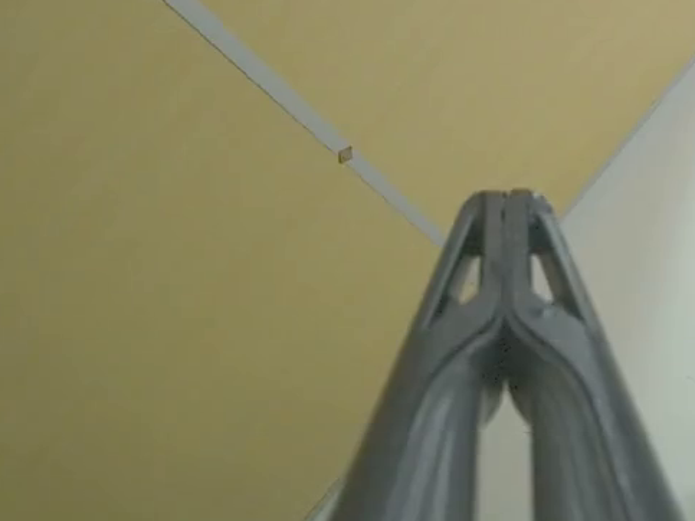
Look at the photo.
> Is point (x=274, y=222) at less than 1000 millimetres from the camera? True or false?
True
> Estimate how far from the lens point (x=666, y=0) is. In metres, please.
0.951 metres
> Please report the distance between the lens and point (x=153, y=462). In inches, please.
37.0 inches
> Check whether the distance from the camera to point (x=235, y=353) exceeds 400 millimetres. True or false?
True
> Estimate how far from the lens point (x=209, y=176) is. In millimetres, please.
712 millimetres
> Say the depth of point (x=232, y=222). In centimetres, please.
76.5 centimetres
